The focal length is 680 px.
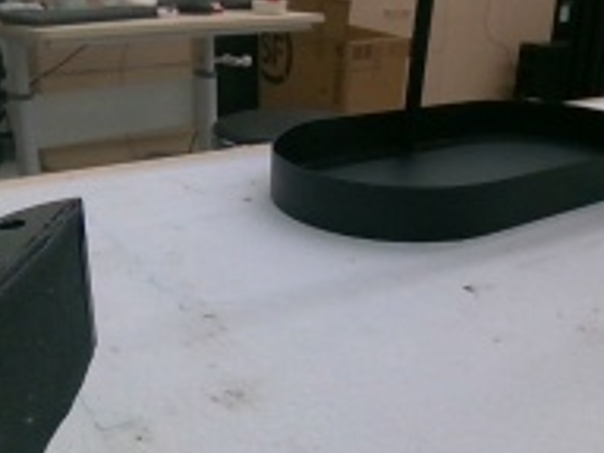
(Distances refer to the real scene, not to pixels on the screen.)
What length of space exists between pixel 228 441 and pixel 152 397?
35 mm

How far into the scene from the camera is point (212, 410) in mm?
226

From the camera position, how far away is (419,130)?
533 millimetres

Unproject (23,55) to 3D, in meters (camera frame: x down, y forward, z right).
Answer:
(-0.433, 1.685, -0.702)

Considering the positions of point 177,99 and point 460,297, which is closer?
point 460,297

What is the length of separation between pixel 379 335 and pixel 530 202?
0.16 m

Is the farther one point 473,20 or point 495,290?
point 473,20

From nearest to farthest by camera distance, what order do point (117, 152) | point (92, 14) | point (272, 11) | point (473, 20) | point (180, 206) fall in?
point (180, 206), point (92, 14), point (272, 11), point (117, 152), point (473, 20)

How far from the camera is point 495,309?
0.988 ft

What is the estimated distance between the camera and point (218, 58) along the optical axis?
8.447ft

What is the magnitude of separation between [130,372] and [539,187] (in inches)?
10.11

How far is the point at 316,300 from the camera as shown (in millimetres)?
303

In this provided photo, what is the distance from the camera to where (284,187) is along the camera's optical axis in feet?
1.30

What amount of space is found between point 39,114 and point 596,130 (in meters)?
1.70

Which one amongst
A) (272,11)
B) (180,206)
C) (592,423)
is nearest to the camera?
(592,423)

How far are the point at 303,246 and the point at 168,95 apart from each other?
188.6 cm

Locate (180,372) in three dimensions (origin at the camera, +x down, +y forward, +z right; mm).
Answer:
(53, 246, -44)

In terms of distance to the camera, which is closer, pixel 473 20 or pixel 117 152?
pixel 117 152

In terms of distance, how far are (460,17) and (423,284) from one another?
9.597 feet

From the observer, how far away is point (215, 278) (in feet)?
1.05

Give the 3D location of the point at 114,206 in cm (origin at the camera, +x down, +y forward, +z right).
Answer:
(-1.2, 40.5, -11.2)

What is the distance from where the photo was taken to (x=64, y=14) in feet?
5.10

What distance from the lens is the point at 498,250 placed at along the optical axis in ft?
1.20
